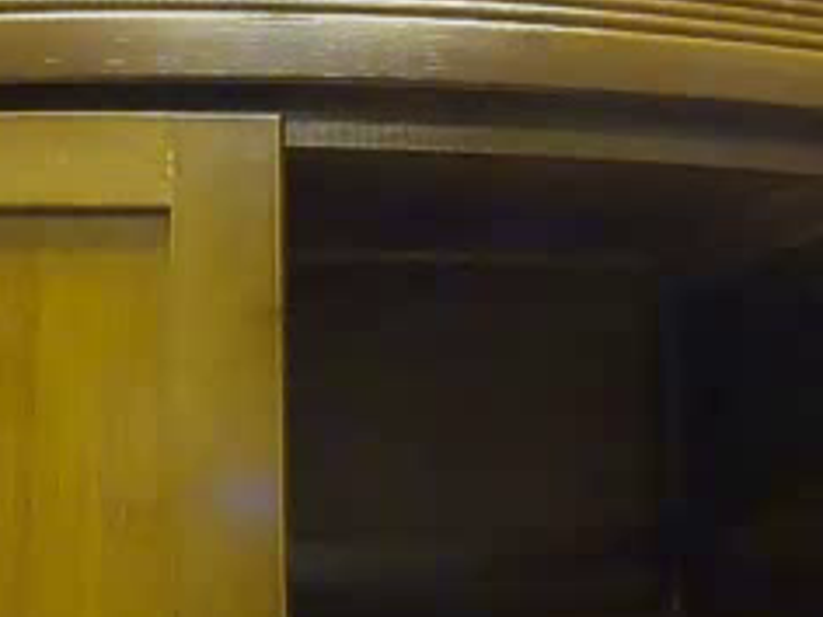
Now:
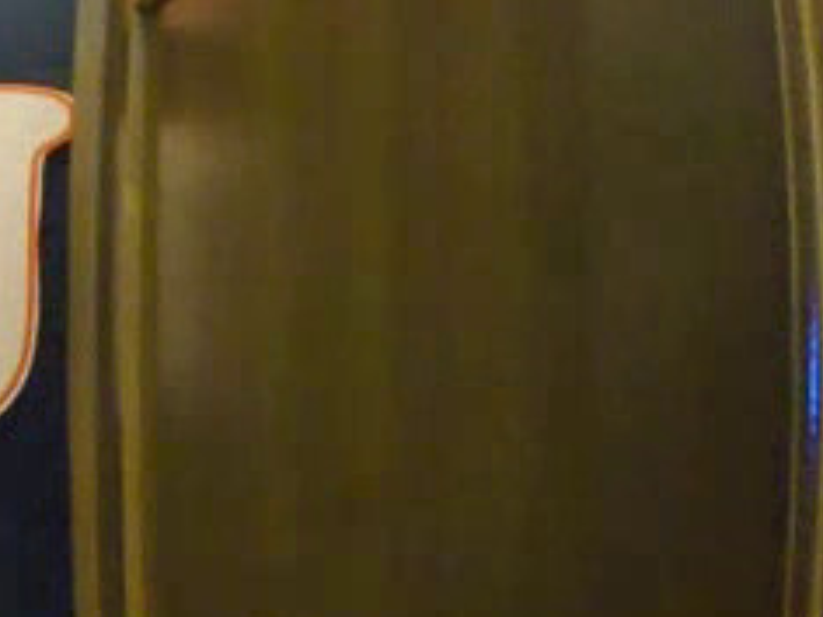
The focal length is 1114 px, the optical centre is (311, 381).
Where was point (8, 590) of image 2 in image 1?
out of view
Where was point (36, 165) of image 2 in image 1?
out of view
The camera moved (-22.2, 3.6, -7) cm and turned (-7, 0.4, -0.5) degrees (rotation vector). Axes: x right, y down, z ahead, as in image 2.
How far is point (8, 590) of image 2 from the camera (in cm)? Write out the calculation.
Same point in image 1: out of view, so can't triangulate
Estimated depth: about 86.6 cm
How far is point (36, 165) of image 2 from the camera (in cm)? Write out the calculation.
Same point in image 1: out of view, so can't triangulate
Estimated depth: about 83.1 cm
